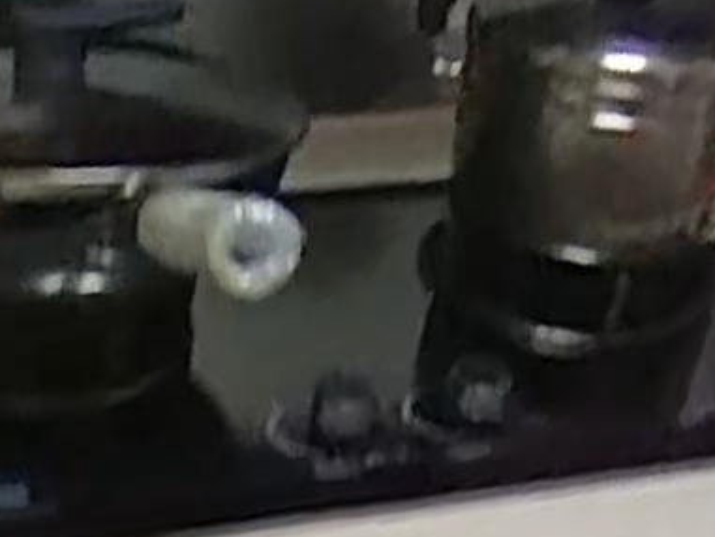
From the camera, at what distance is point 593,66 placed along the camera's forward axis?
1.00 m

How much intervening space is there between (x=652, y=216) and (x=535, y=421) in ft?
0.55

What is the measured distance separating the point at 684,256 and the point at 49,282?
0.47 metres

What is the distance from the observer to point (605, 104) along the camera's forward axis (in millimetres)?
993

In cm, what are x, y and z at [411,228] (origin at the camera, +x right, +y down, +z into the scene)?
(4.7, -3.6, 135.7)

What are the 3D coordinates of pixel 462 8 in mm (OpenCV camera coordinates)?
(73, -185, 1075)

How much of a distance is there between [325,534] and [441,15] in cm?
40.6

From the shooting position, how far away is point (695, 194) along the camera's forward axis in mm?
1039

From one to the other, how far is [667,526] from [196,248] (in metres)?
0.35

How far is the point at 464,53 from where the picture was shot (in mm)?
1084

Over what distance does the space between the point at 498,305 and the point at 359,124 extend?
0.949 ft

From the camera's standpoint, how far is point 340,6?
1323mm

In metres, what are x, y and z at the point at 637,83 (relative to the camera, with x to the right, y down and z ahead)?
(0.175, -0.117, 0.977)

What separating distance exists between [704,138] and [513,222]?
0.447ft

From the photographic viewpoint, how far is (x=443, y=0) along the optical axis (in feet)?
3.50

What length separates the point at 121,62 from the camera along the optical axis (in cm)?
98.5

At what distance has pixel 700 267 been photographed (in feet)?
3.65

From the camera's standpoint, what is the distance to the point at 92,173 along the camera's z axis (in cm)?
77.1
